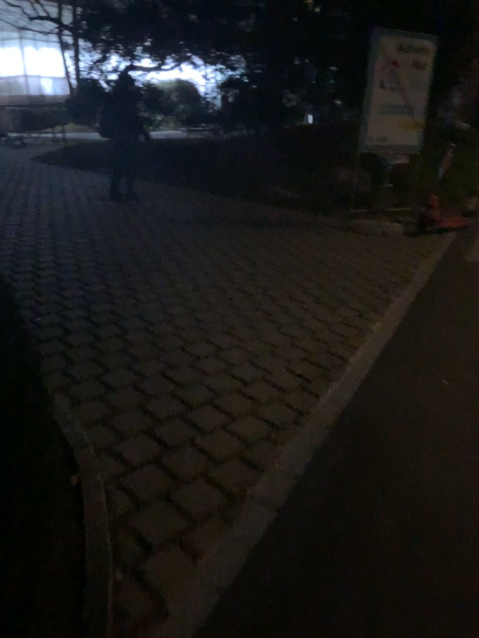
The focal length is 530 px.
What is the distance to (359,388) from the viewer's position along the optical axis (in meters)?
2.95

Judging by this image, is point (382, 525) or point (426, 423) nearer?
point (382, 525)

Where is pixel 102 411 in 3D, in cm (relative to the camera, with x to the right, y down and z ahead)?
(-66, 48, 258)

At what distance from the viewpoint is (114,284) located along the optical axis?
4344mm

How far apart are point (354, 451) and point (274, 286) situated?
2.25 meters

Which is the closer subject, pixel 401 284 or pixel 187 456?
pixel 187 456

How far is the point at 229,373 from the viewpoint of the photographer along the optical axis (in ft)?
9.95

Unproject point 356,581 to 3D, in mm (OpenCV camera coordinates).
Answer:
(382, 868, 1718)

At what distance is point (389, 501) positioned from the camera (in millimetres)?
2080

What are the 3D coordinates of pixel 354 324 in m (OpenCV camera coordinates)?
(0.83, 0.09, 3.81)

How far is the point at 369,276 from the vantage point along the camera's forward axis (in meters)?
4.91

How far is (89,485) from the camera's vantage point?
1.98 meters

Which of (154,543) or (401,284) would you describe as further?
(401,284)

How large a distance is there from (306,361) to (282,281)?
1.49m

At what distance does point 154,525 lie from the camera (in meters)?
1.91

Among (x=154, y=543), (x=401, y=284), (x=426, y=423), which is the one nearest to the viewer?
(x=154, y=543)

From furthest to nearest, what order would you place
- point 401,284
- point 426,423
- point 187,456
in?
point 401,284
point 426,423
point 187,456

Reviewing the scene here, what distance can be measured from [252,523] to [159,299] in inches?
94.3

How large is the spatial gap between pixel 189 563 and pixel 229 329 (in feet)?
6.51

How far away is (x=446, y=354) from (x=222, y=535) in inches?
81.9

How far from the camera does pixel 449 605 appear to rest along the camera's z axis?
1.64 m

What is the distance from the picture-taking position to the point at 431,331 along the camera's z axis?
12.2 ft

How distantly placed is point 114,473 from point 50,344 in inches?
53.1
